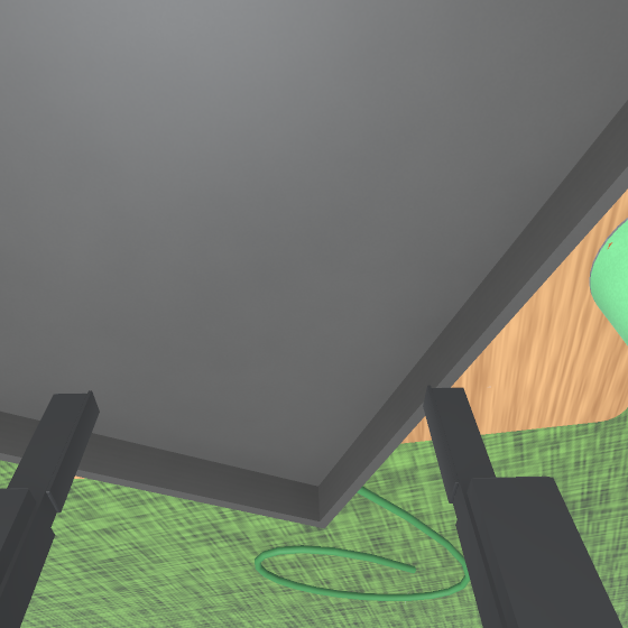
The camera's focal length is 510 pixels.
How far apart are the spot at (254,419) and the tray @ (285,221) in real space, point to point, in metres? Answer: 0.095 m
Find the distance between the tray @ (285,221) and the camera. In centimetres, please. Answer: 15.7 cm
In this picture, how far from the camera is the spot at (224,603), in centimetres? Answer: 33.8 cm
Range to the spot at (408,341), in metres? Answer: 0.189 m
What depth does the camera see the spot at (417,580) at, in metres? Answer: 0.324 m
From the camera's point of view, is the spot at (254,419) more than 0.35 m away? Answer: nope
